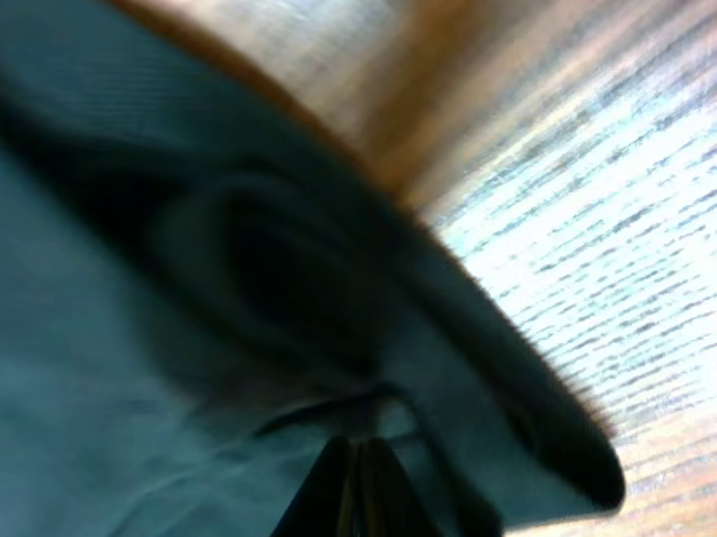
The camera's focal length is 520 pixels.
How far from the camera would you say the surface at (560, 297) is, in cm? about 9.3 cm
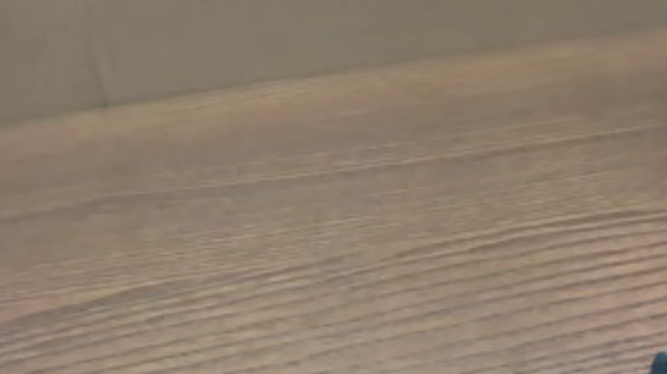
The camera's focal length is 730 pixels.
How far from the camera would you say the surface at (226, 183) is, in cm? about 49.4 cm
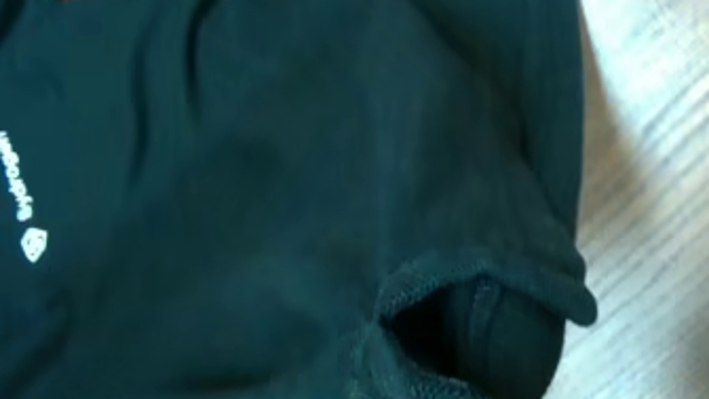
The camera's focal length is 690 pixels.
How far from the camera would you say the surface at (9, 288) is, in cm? about 52.6 cm
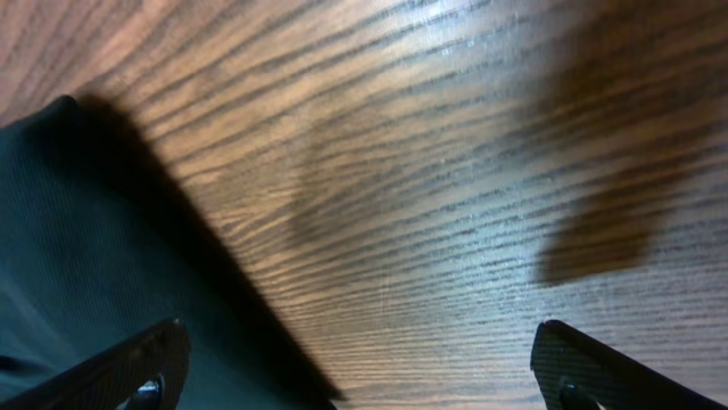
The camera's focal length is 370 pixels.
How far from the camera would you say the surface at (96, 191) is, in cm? about 13.1 cm
